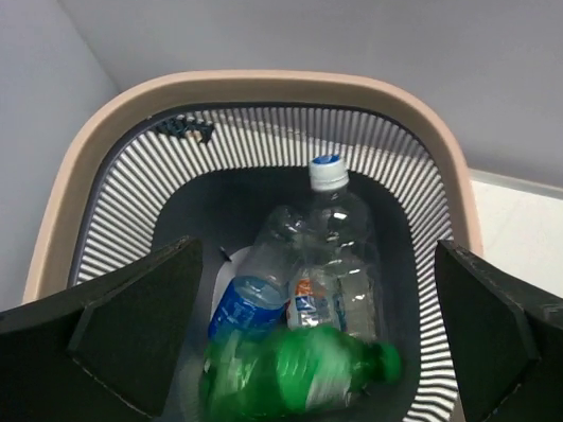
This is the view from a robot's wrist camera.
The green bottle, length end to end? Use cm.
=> 16.7
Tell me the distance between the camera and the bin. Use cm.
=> 33.4
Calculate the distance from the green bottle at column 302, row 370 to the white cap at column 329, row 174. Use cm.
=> 15.6
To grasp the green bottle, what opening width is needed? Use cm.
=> 6.6
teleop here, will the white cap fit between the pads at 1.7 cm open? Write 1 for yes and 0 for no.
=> 0
